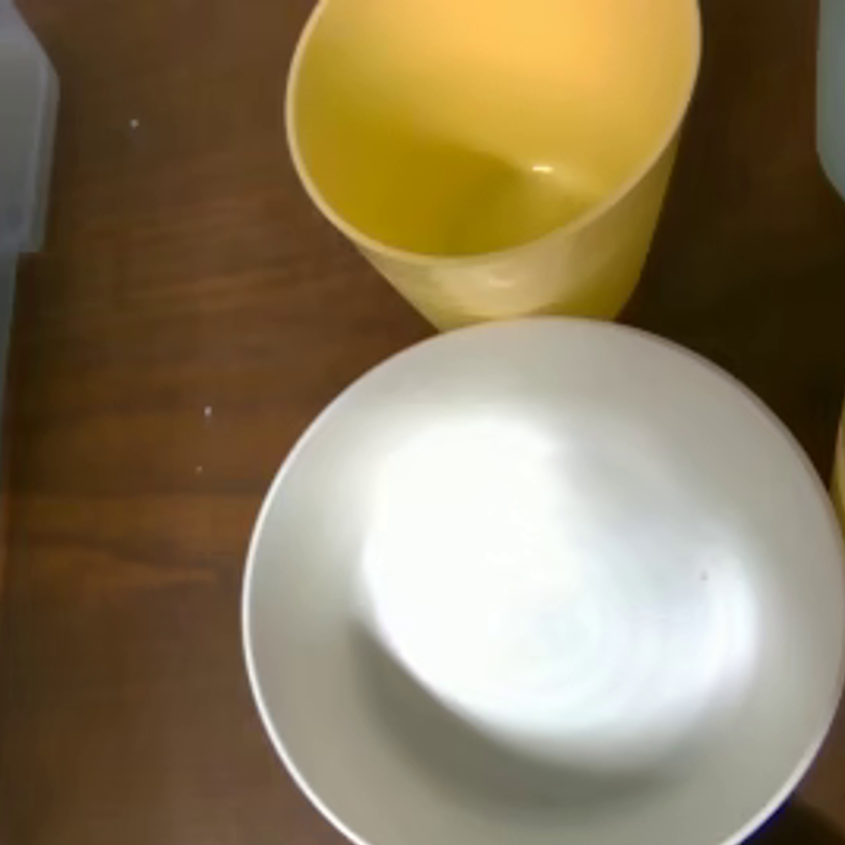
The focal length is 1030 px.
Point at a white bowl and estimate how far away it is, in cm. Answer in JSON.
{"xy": [550, 600], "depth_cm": 24.6}
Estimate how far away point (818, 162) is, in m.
0.243
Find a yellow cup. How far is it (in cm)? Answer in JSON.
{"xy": [487, 111], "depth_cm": 24.4}
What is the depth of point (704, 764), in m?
0.215
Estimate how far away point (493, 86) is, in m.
0.236
